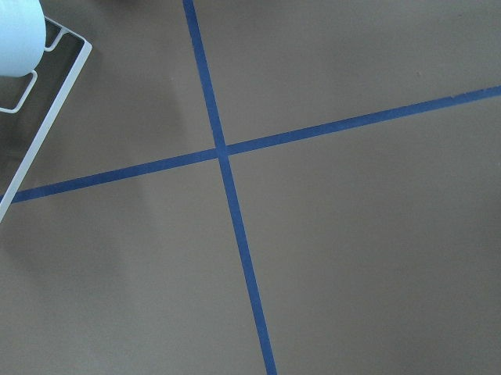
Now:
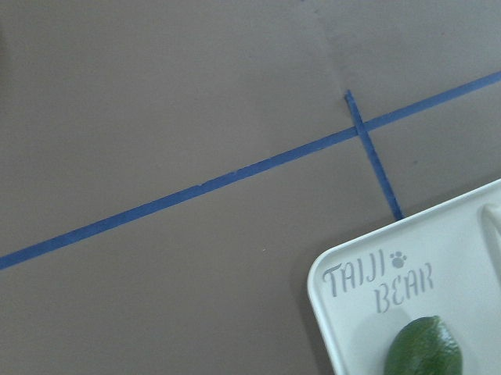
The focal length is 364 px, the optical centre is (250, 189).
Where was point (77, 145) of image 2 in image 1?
[355, 45]
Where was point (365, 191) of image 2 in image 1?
out of view
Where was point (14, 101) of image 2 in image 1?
out of view
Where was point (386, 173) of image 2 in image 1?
out of view
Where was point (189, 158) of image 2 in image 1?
[447, 71]
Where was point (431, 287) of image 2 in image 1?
out of view
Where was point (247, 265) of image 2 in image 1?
[481, 174]
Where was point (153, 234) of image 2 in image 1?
[407, 134]
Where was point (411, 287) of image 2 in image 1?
out of view
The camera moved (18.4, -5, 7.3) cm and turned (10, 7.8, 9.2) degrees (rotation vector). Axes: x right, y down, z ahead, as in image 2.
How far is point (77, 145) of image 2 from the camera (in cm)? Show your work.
Match in image 1: (355, 45)
Lens distortion: small
Corrected for the turn = (355, 45) rotated by (-10, -7.8, -9.2) degrees = (282, 107)
Disparity in x = 282 - 77 = 205 px
Pixels from centre = 282 - 250 = 32 px
Depth = (focal length * move right - pixels from centre * move ahead) / disparity = (364 * 18.4 - 32 * 7.3) / 205 = (6697.6 - 233.6) / 205 = 6464 / 205 = 31.5 cm
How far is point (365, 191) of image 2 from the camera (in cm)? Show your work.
Match in image 1: out of view, so can't triangulate
Depth ~ 35.3 cm
